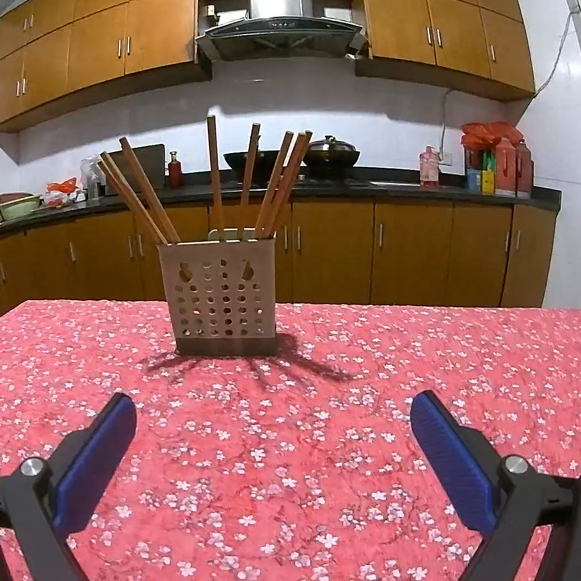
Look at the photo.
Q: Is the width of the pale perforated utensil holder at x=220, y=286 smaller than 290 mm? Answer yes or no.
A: yes
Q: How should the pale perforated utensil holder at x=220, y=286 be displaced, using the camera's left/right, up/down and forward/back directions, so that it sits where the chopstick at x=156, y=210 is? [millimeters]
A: left 62 mm; up 78 mm; back 46 mm
